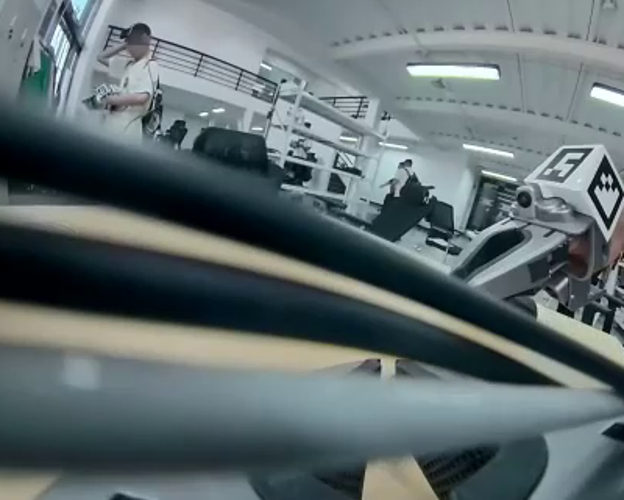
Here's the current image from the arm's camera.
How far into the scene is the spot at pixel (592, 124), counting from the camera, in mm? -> 1531 millimeters
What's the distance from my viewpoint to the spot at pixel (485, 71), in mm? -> 1639 millimeters
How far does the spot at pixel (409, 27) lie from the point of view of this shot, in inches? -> 74.5 inches
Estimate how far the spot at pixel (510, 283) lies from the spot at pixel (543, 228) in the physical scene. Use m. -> 0.070 meters
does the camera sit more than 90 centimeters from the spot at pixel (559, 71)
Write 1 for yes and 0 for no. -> 1
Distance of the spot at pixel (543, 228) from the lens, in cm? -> 14.8 centimeters
